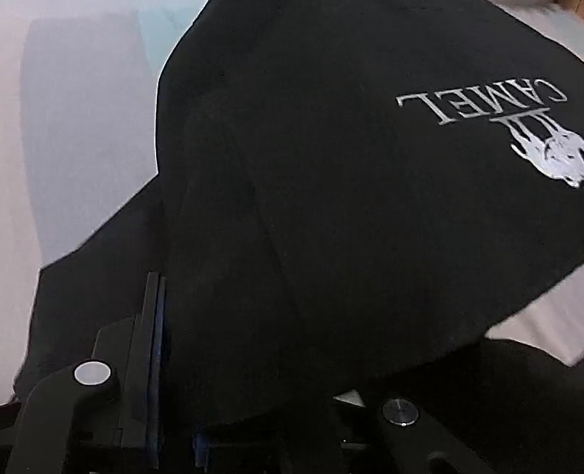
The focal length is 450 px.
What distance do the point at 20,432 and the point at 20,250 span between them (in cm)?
28.9

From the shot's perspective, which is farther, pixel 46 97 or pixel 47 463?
pixel 46 97

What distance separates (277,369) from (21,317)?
0.268 m

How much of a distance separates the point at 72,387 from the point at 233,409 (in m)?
0.028

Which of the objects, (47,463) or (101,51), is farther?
(101,51)

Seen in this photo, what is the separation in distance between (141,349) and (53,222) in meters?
0.287

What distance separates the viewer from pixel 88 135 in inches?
14.74

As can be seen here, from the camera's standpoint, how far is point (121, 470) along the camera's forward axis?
6.4 cm

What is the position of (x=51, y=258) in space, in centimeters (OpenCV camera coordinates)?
(-17.6, 1.9, 29.8)

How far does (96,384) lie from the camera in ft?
0.225

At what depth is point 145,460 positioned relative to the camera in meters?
0.063

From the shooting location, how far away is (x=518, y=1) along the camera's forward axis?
0.962 meters

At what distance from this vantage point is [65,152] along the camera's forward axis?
0.356 metres

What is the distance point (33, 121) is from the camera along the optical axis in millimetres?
363

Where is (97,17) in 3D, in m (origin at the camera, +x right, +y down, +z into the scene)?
(-0.239, -0.282, 0.486)

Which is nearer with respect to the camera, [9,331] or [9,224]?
[9,331]

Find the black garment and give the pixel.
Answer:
(382,170)

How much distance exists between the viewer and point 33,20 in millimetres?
455
